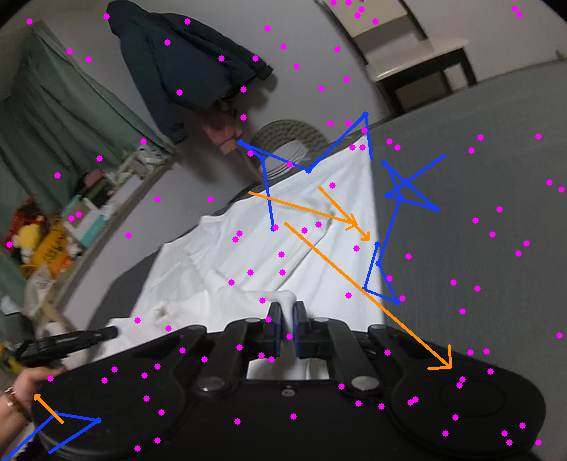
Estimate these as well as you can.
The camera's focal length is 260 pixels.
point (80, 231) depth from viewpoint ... 814 mm
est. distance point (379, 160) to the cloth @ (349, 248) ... 122 mm
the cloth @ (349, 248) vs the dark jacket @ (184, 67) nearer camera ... The cloth
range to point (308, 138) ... 1425 mm
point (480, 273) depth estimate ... 118 mm
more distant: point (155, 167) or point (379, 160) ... Point (155, 167)
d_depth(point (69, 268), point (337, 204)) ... 465 mm
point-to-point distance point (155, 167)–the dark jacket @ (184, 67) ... 493 mm
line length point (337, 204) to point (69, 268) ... 964 mm
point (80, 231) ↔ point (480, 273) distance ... 1177 mm
